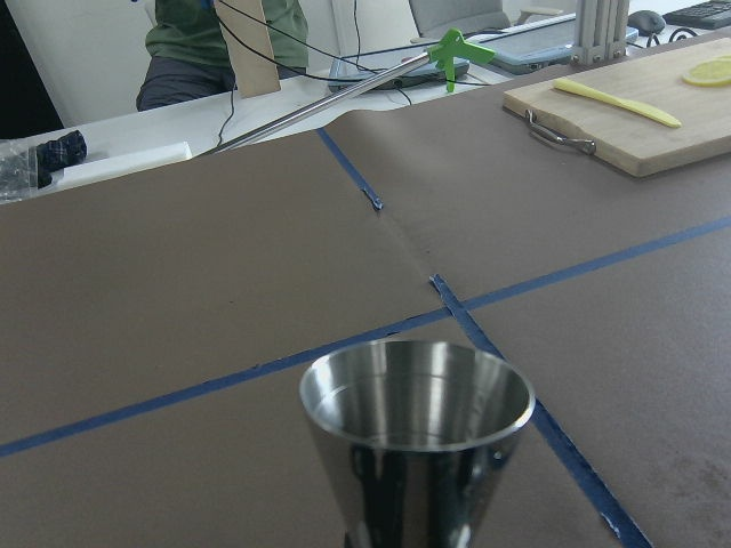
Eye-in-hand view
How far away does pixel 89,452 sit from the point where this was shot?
29.7 cm
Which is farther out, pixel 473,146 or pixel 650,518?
pixel 473,146
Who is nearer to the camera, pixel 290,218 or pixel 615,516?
pixel 615,516
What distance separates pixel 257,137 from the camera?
85.6 cm
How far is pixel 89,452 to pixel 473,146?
44.3 cm
